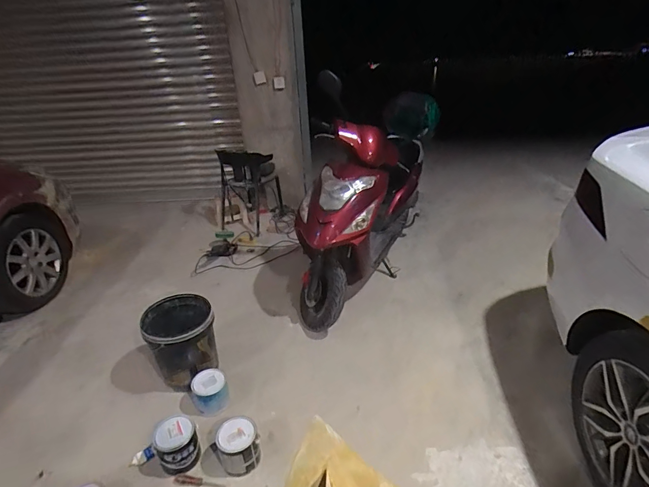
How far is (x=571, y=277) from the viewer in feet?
5.183

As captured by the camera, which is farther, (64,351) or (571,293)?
(64,351)

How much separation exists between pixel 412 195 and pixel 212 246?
1421 millimetres

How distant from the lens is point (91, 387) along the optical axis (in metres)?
1.752

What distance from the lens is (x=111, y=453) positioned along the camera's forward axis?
4.934 feet

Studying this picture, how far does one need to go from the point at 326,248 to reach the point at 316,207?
0.217m

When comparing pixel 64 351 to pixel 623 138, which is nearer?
pixel 623 138

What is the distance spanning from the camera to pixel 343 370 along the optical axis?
1856 millimetres

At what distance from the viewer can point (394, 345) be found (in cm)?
198.9

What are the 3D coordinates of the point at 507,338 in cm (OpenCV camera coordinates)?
(92.0, 47.6, 192.9)

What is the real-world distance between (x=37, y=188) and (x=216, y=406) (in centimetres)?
147.8

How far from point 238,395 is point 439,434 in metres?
0.893

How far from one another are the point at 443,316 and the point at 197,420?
1362 millimetres

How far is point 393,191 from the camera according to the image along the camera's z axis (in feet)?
7.939

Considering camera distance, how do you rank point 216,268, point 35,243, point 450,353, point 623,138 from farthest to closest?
point 216,268
point 35,243
point 450,353
point 623,138

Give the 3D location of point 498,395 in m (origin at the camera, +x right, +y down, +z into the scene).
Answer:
(0.765, 0.664, 1.686)

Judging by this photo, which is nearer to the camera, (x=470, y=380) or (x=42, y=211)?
(x=470, y=380)

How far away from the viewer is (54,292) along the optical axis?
7.124 feet

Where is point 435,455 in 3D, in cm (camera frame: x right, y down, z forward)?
(42.9, 82.0, 148.6)

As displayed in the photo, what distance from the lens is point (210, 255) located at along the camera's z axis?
8.612 feet

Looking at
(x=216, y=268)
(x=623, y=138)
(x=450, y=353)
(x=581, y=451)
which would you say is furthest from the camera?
(x=216, y=268)

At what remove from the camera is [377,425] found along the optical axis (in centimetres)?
159.4

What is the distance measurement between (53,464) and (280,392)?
0.895 metres
